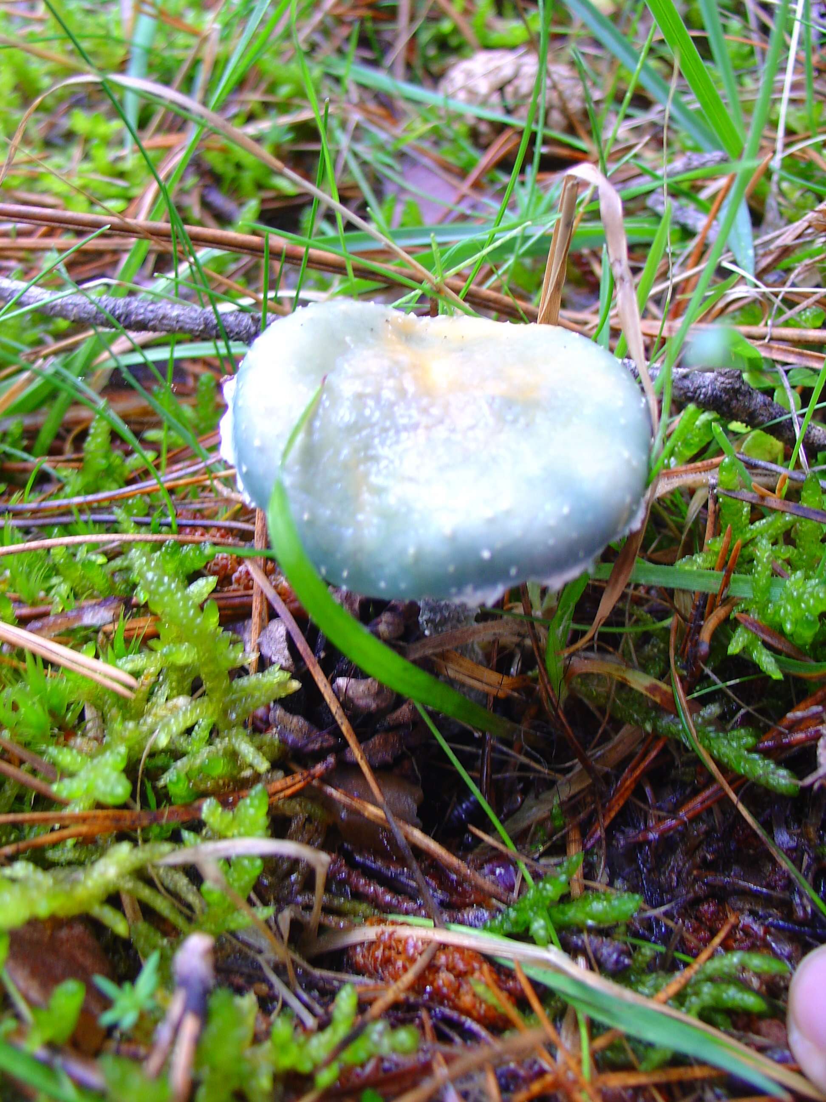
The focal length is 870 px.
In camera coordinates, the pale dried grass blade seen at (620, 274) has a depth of 10.5 cm.
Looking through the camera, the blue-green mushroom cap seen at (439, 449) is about 9.8 cm away.
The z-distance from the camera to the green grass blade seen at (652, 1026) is 9.2 cm.
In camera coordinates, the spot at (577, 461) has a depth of 9.7 cm.
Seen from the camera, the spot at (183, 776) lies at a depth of 11.4 cm.
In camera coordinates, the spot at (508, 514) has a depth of 9.3 cm.
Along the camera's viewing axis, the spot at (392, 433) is 10.0 cm out.
